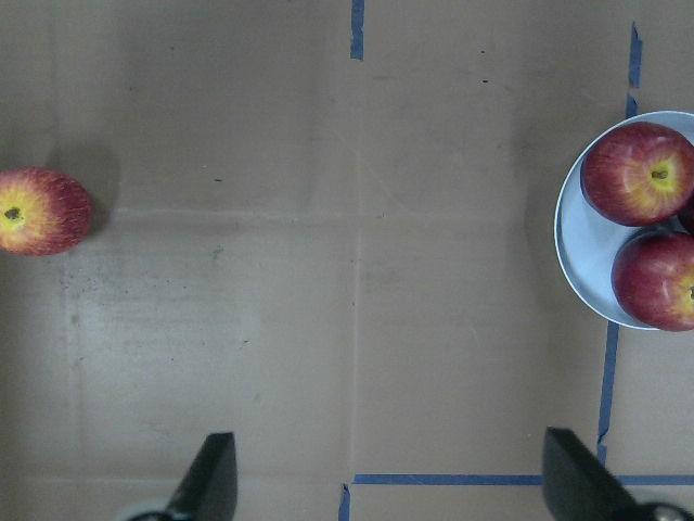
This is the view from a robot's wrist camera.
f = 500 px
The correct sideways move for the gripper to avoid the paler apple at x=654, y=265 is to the left.
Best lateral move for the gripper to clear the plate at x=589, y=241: left.
